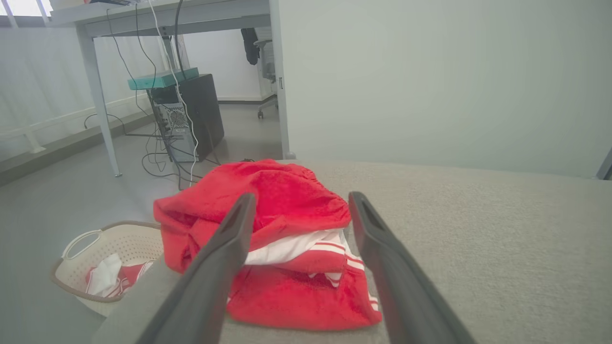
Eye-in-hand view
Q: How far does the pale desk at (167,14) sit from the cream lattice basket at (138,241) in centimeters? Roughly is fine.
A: 72 cm
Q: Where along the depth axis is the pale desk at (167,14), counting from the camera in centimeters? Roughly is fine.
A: 72 cm
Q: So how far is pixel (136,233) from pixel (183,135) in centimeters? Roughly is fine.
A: 73 cm
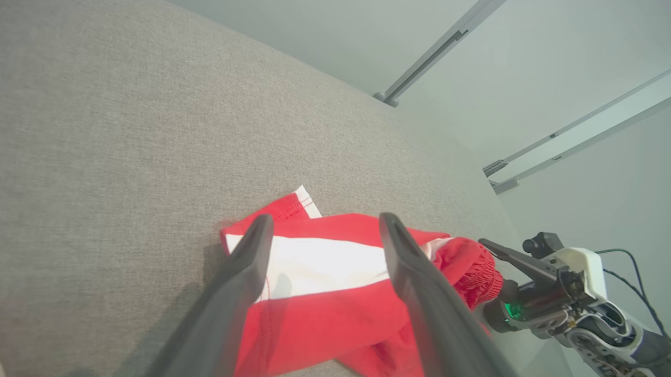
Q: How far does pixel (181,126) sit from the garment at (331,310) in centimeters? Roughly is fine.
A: 17 cm
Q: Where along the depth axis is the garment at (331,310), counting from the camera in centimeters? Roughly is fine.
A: 17 cm
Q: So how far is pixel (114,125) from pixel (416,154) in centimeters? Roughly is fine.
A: 41 cm
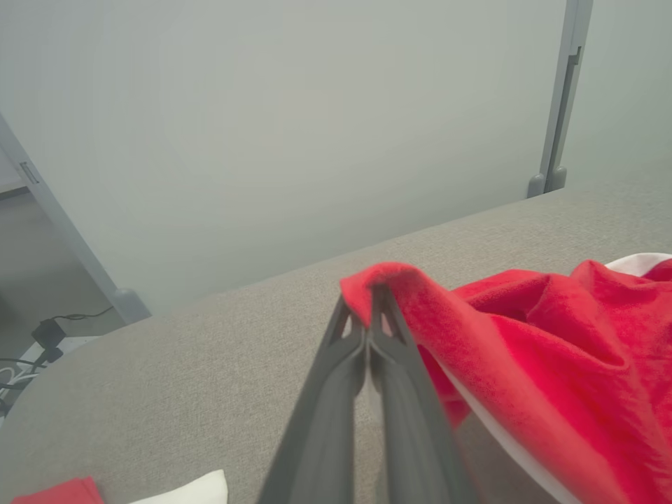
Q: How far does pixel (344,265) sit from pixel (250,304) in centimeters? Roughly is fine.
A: 12 cm
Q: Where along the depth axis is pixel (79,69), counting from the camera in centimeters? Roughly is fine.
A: 49 cm
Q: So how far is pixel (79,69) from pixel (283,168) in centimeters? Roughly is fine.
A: 31 cm
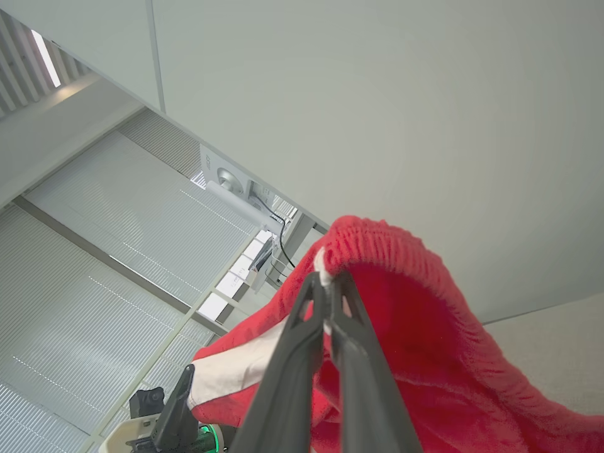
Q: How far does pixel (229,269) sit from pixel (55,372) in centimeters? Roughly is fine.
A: 97 cm
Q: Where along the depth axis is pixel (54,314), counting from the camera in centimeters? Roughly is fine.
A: 167 cm
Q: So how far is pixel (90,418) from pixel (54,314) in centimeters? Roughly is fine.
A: 56 cm
